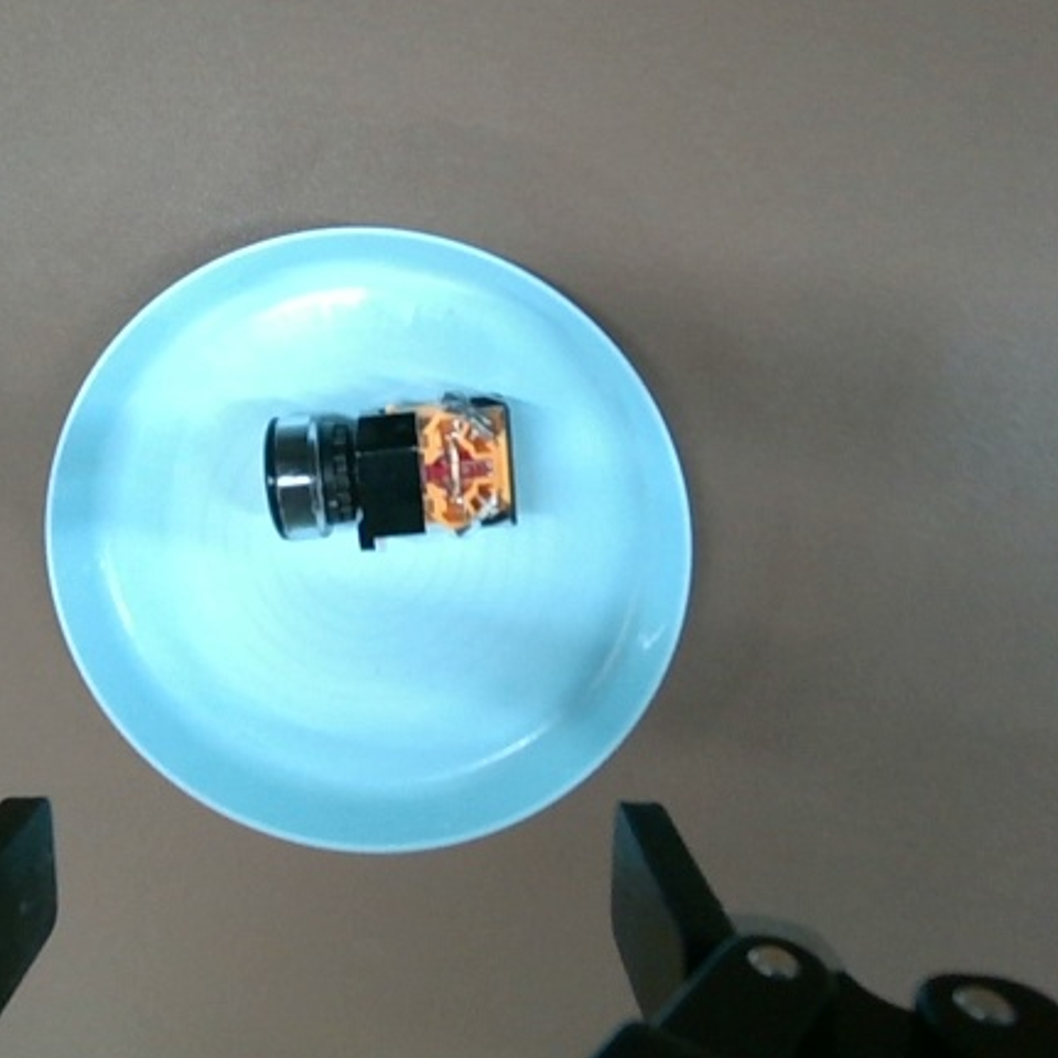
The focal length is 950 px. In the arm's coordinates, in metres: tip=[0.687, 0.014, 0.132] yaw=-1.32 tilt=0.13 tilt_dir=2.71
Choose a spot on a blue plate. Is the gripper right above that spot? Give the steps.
Blue plate: pixel (411, 693)
Spot straight below the gripper: (394, 618)
Gap right in the image ≈ 0.005 m
Gap up in the image ≈ -0.025 m
Image right, in the arm's axes = (cos(yaw), sin(yaw)) = (cos(-1.32), sin(-1.32)) = (0.248, -0.969)
Image up, in the arm's axes = (-sin(yaw), cos(yaw)) = (0.969, 0.248)
Move = gap right * image right + gap up * image up = 0.005 * (0.248, -0.969) + (-0.025) * (0.969, 0.248) = (-0.023, -0.011) m
Target = tip + move = (0.687, 0.014) + (-0.023, -0.011) = (0.664, 0.003) m
Distance to move = sqrt((-0.023)^2 + (-0.011)^2) = 0.025 m
Lined up (within 0.02 m)? 0.025 >= 0.02, so no
